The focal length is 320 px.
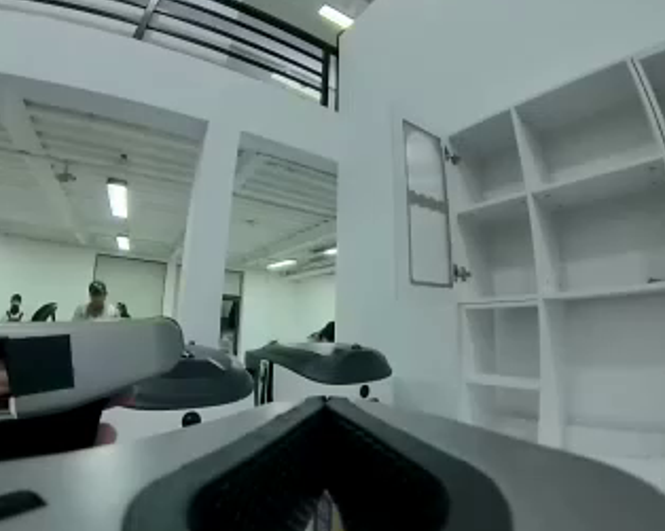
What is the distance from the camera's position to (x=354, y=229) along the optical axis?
210.0 cm

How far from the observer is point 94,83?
1.475m

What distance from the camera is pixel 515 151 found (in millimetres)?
1161

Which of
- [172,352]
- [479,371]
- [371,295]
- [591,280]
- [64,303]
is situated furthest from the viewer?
[64,303]

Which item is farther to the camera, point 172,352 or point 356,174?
point 356,174

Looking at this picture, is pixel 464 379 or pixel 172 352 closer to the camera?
pixel 172 352

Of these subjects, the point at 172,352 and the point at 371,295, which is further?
the point at 371,295

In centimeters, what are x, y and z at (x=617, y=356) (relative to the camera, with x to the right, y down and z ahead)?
(89.1, 29.7, 80.3)

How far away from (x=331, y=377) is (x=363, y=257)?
92.2cm

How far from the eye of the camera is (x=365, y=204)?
2038 mm

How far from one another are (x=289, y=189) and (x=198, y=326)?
2.152 meters

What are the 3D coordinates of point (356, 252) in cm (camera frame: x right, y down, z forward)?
(15.6, -8.1, 204.1)

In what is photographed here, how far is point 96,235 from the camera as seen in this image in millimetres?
4809

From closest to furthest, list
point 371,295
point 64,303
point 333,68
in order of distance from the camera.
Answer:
point 371,295
point 333,68
point 64,303

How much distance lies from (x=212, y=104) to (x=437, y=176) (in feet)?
5.153

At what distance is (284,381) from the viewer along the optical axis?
1272 mm

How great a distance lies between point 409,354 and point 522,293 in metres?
0.657

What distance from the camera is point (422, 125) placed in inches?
42.64

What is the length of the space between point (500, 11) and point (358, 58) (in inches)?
52.85

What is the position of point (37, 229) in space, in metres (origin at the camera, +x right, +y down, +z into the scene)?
(-5.184, -0.563, 4.412)

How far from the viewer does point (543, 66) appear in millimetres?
1088

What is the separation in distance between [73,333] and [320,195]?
3650mm

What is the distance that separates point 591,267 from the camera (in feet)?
2.972
